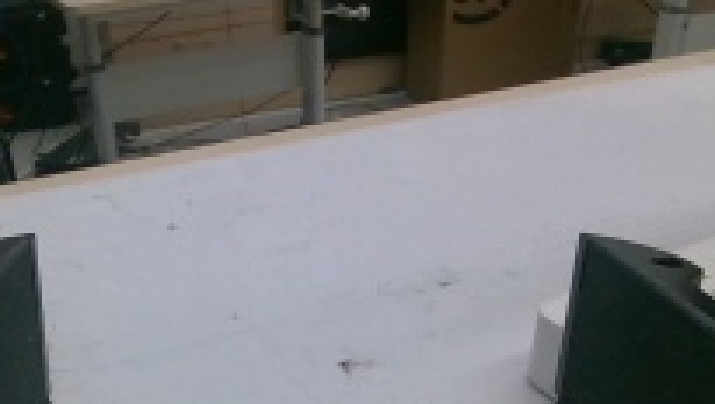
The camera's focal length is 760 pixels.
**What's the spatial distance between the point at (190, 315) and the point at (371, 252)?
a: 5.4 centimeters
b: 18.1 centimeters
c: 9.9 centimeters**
c

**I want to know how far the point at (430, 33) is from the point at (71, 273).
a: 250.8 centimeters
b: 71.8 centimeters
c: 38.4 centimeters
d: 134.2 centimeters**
a

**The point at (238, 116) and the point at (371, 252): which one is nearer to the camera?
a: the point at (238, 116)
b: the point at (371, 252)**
b

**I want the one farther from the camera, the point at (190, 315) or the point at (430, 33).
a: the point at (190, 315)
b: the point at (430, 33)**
b

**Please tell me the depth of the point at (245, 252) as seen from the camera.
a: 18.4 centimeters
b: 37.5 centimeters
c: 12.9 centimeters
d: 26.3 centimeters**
b

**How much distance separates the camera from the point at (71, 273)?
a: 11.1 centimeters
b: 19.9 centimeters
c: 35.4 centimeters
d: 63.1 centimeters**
c

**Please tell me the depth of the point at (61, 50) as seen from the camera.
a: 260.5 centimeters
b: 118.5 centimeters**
a

